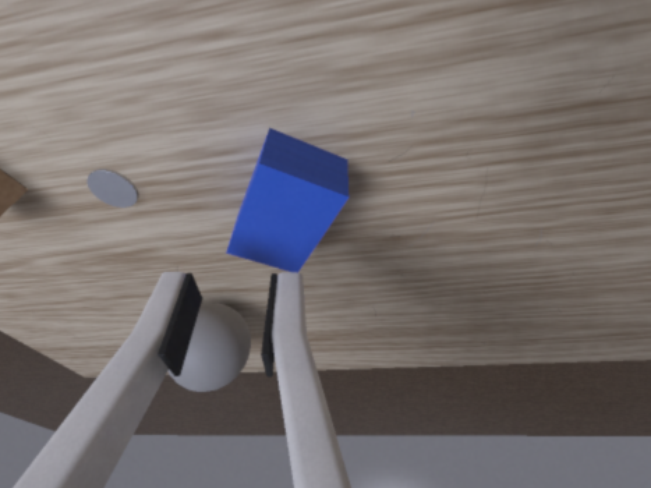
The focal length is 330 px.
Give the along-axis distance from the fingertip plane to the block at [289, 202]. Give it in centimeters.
About 2.7 cm.
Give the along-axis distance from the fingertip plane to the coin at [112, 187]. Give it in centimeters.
About 5.6 cm.
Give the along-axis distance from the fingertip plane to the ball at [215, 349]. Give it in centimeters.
About 1.6 cm.
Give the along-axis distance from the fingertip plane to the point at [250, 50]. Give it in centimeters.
About 5.4 cm.
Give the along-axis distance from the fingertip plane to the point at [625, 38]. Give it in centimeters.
About 4.9 cm.
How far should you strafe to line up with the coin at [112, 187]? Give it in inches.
Best guess: 2.8 in left.
